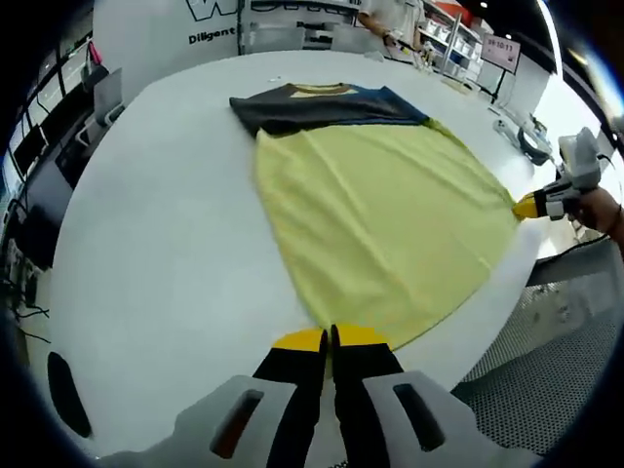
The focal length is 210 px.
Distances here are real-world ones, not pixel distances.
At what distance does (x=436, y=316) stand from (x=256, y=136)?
247 millimetres

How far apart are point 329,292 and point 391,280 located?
4.7 centimetres

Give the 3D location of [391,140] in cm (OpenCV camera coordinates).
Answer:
(9.9, -12.4, 24.5)

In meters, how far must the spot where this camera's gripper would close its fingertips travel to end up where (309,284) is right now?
0.020

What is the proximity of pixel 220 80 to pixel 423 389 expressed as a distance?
62.5 centimetres

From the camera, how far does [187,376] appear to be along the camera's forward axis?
0.298 feet

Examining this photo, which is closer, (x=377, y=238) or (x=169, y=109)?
(x=377, y=238)

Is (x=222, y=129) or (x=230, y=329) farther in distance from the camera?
(x=222, y=129)

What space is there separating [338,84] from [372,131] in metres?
0.215

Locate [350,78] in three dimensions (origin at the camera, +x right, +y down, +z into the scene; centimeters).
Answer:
(8.6, -39.9, 41.8)

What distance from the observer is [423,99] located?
410mm

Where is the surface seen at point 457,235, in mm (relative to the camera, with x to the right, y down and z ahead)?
(138, 2, 170)

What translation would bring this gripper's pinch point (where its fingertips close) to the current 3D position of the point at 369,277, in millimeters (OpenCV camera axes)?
(39, -20, 17)

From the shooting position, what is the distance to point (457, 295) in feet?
0.447

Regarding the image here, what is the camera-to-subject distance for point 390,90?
1.132 ft

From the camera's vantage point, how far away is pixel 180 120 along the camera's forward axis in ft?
0.837

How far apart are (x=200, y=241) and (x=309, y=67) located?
0.583m

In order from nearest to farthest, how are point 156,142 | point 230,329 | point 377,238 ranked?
1. point 230,329
2. point 377,238
3. point 156,142

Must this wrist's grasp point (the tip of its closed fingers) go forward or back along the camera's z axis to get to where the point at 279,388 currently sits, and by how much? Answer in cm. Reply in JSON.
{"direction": "back", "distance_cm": 6.9}

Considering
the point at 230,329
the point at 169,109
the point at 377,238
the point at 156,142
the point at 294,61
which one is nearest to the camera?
the point at 230,329

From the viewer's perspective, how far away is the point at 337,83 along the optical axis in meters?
0.374

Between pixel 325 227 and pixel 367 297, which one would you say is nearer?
pixel 367 297

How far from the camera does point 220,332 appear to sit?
0.366ft

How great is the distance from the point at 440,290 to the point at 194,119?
391 mm

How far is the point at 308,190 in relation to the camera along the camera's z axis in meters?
0.178

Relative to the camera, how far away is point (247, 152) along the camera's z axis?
206mm

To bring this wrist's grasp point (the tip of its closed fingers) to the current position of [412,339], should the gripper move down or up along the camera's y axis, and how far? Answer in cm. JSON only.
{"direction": "down", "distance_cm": 2.3}
